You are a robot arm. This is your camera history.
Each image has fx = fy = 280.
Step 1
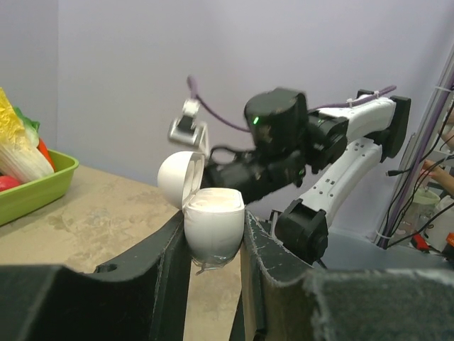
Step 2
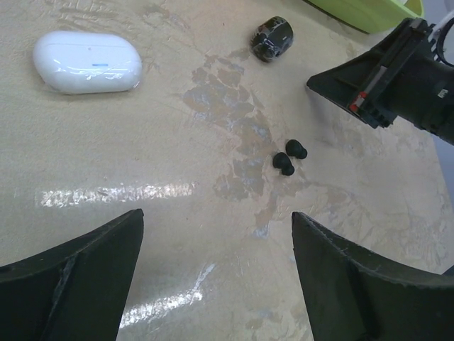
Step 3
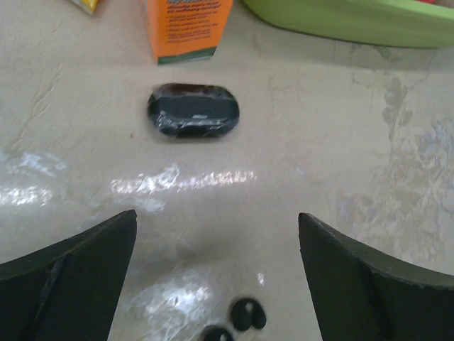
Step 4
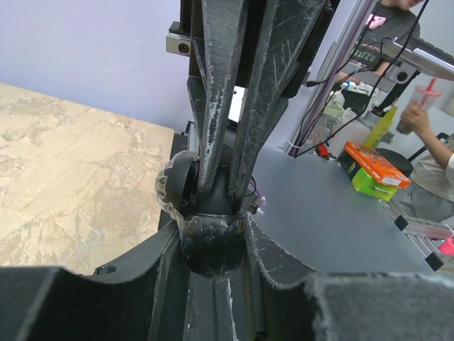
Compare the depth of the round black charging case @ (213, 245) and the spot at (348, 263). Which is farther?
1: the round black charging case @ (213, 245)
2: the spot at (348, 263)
2
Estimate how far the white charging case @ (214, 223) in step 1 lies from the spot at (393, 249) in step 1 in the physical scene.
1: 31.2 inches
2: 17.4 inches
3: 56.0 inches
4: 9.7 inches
1
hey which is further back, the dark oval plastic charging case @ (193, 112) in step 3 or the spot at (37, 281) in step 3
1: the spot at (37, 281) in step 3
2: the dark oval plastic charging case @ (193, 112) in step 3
2
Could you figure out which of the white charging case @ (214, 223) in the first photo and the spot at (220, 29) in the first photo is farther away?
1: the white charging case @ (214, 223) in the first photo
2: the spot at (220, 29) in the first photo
2
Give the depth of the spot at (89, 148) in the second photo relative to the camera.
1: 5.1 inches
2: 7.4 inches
2
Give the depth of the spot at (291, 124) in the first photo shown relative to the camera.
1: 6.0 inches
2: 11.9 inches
2
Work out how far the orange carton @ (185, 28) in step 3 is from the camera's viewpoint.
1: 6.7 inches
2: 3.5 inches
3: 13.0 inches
1
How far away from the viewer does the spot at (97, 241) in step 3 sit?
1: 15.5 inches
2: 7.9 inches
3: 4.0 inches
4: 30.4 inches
3
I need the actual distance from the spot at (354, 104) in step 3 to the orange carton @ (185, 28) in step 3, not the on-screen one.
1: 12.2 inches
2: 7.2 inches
2
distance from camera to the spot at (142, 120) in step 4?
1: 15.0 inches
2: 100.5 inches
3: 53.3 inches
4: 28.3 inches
4
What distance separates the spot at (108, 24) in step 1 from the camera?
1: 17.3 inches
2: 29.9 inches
2
